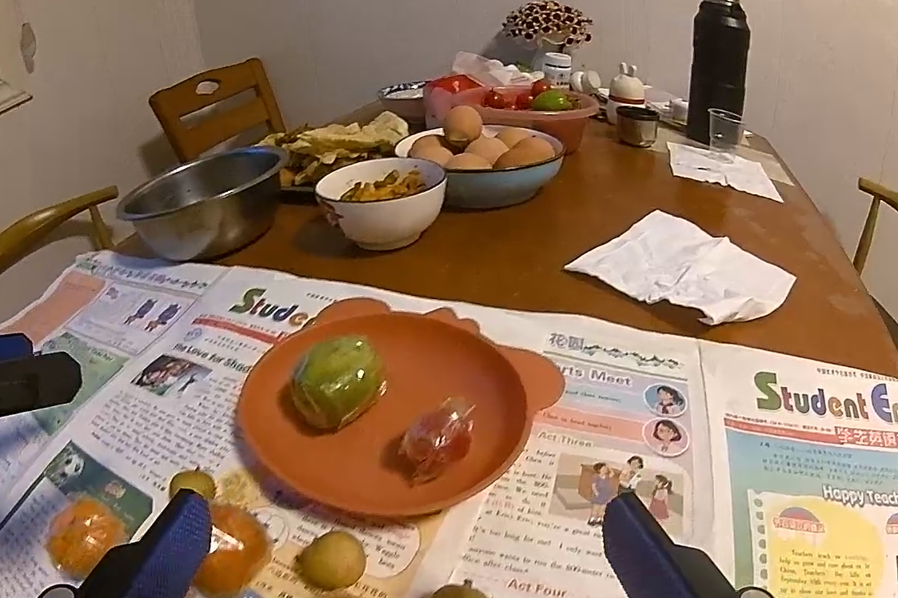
the white bowl at (387, 222) breadth: 95 millimetres
measured distance the steel bowl at (213, 204) to the orange plate at (436, 356): 251 millimetres
which farther the green fruit at (333, 561) vs the steel bowl at (213, 204): The steel bowl
direct distance the green fruit at (333, 561)–the white bowl at (387, 222): 275 millimetres
